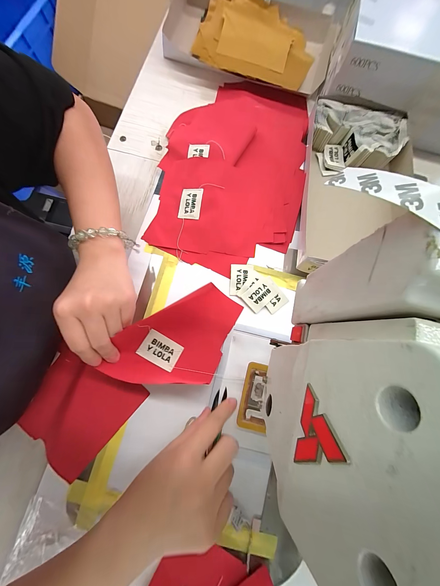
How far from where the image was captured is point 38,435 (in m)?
0.289

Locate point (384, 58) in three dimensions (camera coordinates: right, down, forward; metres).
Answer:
(0.245, -0.350, 0.314)

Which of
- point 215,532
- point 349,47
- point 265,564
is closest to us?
point 215,532

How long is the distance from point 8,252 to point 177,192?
8.99 inches

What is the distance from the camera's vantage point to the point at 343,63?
1.100 feet

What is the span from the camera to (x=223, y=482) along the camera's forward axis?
183 millimetres

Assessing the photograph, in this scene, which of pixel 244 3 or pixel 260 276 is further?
pixel 244 3

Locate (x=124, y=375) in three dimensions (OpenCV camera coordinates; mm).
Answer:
(-110, 95, 242)

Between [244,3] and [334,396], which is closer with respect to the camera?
[334,396]

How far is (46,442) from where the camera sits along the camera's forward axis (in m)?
0.286

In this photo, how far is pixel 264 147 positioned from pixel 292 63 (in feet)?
0.790

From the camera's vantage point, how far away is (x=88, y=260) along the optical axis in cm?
22.7

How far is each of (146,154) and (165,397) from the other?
0.411m

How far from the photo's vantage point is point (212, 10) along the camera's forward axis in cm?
43.8

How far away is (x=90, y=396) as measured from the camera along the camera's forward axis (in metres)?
0.289

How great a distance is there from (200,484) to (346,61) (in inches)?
23.04

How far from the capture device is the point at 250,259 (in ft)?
1.089

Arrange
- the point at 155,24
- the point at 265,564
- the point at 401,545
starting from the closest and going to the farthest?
the point at 401,545 < the point at 265,564 < the point at 155,24

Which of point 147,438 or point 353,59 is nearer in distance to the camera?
point 147,438

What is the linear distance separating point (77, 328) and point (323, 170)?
17.21 inches

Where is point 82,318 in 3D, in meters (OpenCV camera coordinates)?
(-0.126, 0.024, 0.193)

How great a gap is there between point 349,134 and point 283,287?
0.977ft

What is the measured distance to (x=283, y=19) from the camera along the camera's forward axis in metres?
0.441
